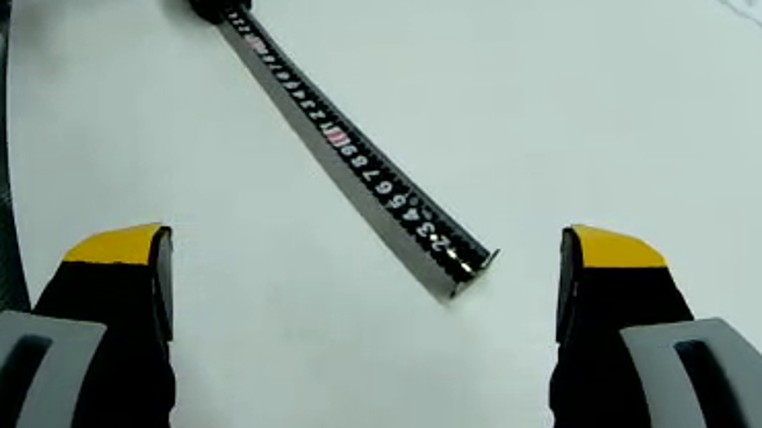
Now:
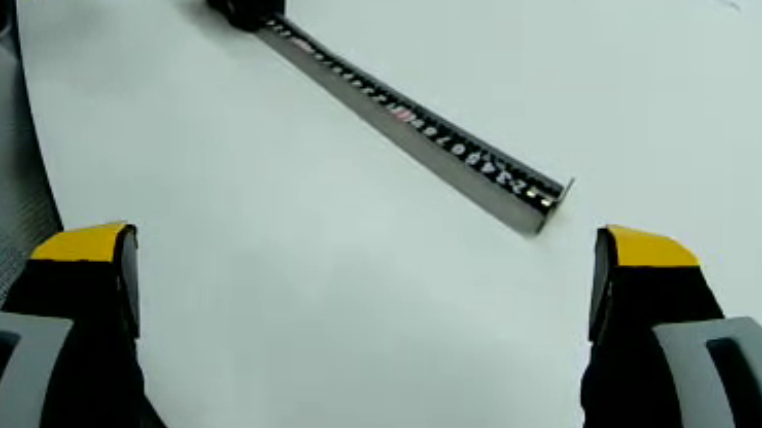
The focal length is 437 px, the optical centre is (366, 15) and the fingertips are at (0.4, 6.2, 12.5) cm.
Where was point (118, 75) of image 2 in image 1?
[89, 61]
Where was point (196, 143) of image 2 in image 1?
[138, 141]
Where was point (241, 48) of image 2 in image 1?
[202, 40]
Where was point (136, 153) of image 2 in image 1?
[85, 147]
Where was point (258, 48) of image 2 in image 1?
[217, 42]
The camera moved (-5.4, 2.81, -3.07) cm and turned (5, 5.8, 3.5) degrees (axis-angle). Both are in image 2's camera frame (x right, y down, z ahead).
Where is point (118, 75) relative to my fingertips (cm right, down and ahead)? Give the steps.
Match in image 1: (89, 61)
Lens distortion: too large to triangulate
Depth by eye ≈ 29.1 cm
Right of the camera ≈ -18.8 cm
Down from the camera ≈ 4.6 cm
Offset = (right, down, depth) − fingertips = (-18.8, 4.6, 29.1) − (0.4, 6.2, 12.5) = (-19.2, -1.6, 16.6) cm
Between the fingers? no
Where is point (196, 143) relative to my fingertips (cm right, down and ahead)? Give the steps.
Match in image 1: (138, 141)
Lens distortion: too large to triangulate
Depth by eye ≈ 23.7 cm
Right of the camera ≈ -10.0 cm
Down from the camera ≈ 7.6 cm
Offset = (right, down, depth) − fingertips = (-10.0, 7.6, 23.7) − (0.4, 6.2, 12.5) = (-10.4, 1.4, 11.2) cm
Between the fingers? no
